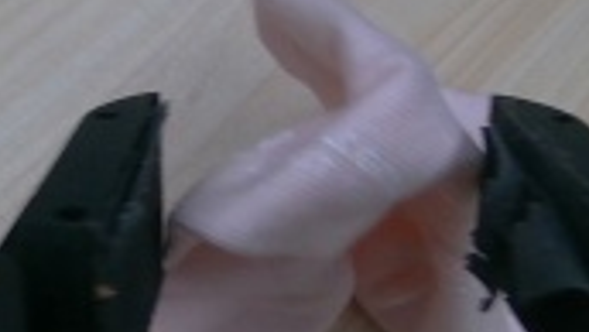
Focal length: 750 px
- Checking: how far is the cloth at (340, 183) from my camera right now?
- It's roughly 8.8 centimetres from the lens.
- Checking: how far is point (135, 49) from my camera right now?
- It's roughly 18.0 centimetres from the lens.
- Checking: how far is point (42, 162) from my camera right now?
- It's roughly 16.6 centimetres from the lens.
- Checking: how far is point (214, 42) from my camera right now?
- It's roughly 18.4 centimetres from the lens.
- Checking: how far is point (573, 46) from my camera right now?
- It's roughly 20.1 centimetres from the lens.
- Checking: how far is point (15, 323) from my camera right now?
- It's roughly 6.3 centimetres from the lens.
